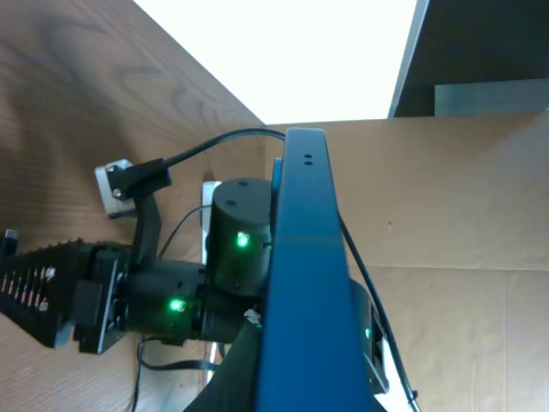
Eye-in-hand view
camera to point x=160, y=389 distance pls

544 millimeters

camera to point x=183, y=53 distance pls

617 millimeters

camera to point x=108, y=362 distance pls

432 millimeters

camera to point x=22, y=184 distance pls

326 millimeters

